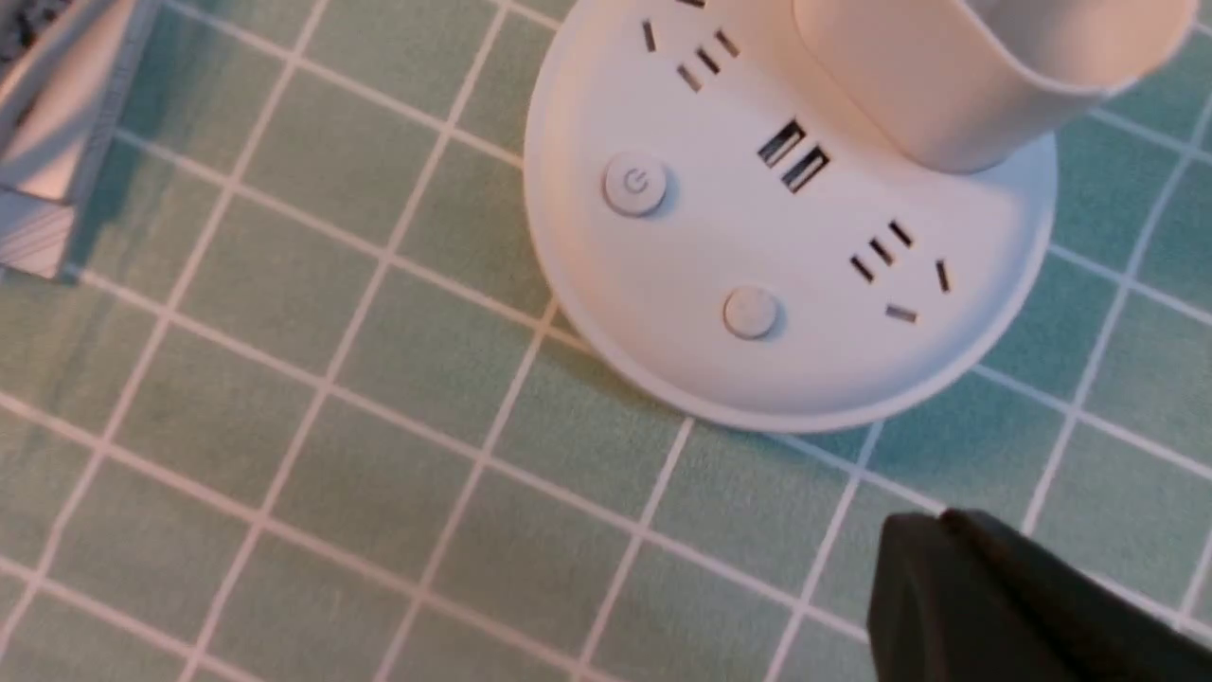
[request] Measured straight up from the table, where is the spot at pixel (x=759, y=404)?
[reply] 2.8 cm
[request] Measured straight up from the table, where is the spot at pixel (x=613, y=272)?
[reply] 3.0 cm
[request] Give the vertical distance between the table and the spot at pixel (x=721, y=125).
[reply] 3.0 cm
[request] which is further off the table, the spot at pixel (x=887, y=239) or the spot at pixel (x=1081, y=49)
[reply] The spot at pixel (x=1081, y=49)
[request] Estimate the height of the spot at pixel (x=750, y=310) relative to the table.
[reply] 3.2 cm
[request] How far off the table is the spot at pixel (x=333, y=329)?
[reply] 0.0 cm
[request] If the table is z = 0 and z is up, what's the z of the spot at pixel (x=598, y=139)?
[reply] 3.0 cm
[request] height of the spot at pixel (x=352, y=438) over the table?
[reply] 0.0 cm
